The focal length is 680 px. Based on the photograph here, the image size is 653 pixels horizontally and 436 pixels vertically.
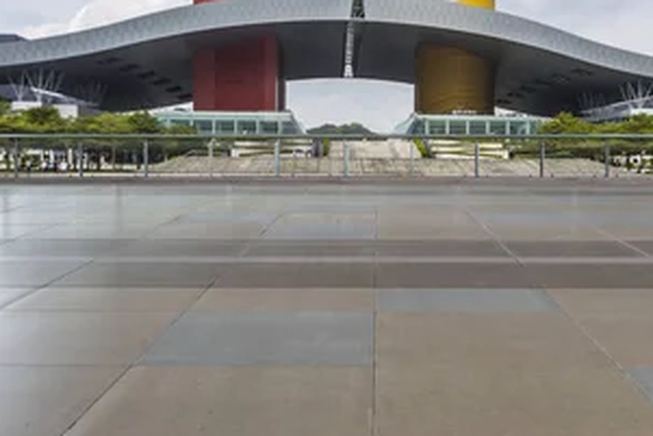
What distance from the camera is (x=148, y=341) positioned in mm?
4322

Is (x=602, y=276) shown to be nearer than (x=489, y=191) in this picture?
Yes

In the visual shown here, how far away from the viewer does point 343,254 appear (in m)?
7.27

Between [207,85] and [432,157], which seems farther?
[207,85]

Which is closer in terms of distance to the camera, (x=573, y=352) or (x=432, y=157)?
(x=573, y=352)

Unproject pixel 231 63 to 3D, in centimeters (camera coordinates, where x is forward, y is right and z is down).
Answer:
(7495, -1046, -1716)

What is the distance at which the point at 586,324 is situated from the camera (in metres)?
4.53

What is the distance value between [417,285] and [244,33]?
225ft

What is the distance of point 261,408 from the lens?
3222 mm

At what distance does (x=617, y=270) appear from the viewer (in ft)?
20.7

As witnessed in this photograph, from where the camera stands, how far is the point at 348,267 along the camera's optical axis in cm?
655

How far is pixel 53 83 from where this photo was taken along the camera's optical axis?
8032cm

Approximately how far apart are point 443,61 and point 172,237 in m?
72.0

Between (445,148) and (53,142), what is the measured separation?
11934 millimetres

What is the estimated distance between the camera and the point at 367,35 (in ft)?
241

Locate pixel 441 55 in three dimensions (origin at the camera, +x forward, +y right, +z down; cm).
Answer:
(7648, 1334, -1883)

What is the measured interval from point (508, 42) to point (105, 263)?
222 ft

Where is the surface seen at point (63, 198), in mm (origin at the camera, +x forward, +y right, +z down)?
(14212, -5299, -435)

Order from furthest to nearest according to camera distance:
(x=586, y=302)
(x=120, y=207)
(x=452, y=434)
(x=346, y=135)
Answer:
(x=346, y=135) > (x=120, y=207) > (x=586, y=302) > (x=452, y=434)

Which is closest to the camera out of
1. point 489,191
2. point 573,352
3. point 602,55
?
point 573,352

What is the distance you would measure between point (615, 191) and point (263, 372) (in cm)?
1410

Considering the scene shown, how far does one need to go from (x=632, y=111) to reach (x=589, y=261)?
72232 mm

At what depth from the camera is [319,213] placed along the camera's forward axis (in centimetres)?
1116
